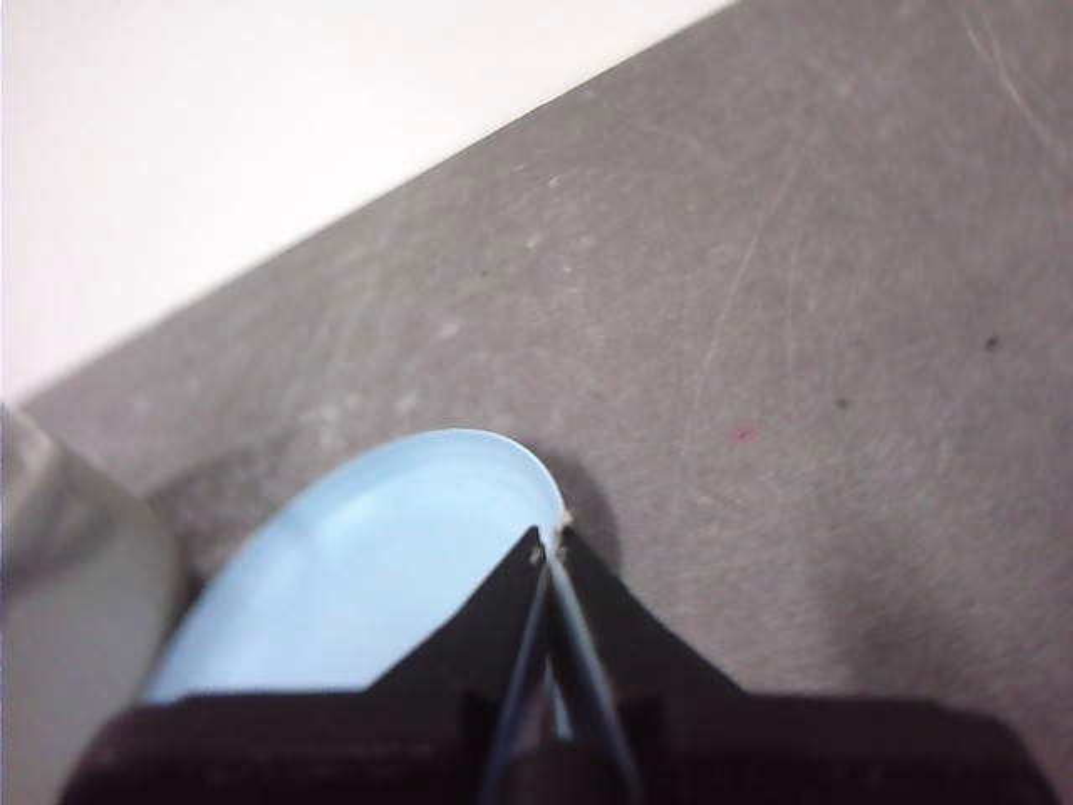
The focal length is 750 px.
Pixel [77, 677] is 2.1 inches above the work surface.
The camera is 8.1 inches above the work surface.
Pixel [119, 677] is 1.5 inches above the work surface.
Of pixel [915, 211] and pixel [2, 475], pixel [2, 475] is higher.
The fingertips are 4.5 inches off the work surface.
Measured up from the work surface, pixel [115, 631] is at 2.0 inches.
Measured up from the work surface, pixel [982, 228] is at 0.0 inches.
